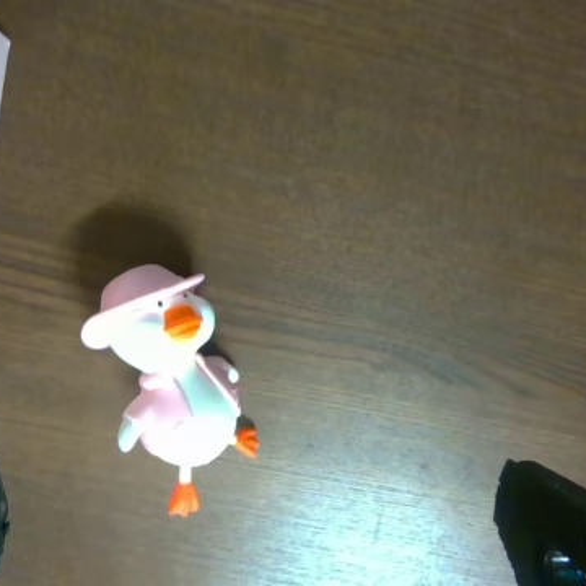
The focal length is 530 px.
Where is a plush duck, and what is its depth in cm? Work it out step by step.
Position in the image: (152, 323)
Edge pixels: (130, 269), (198, 466)
Apparent size = √((198 − 130)² + (466 − 269)²) = 208 px
Physical size ≈ 10.3 cm
Depth = focal length × physical size / apparent size = 530 × 10.3 / 208 = 26.2 cm
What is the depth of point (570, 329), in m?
0.319
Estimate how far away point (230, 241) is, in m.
0.296
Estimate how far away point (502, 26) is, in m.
0.293
